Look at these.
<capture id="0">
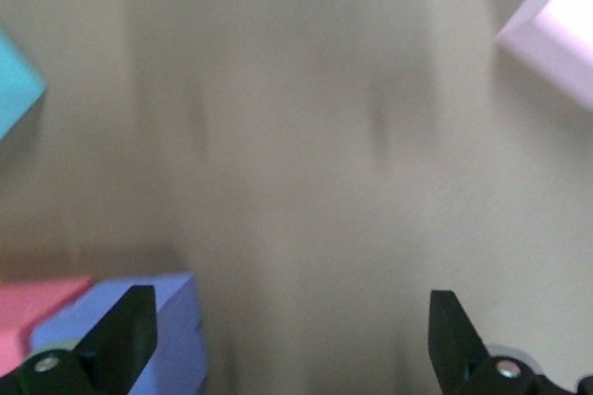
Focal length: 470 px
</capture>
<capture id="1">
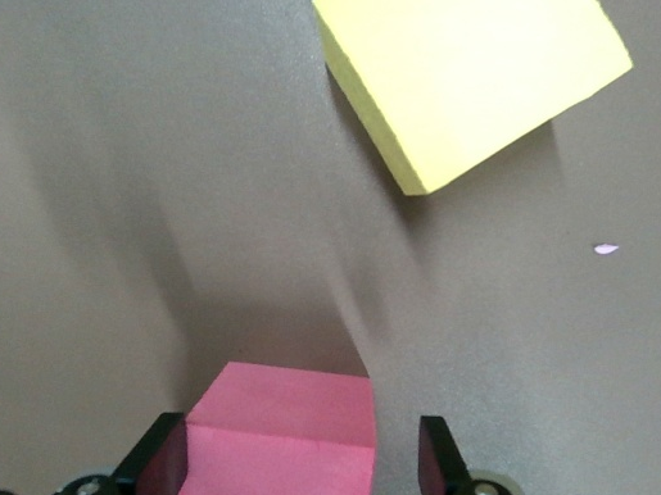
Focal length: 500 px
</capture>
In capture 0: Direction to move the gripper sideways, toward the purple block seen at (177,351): left.
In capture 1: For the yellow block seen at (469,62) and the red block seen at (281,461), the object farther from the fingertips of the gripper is the yellow block.
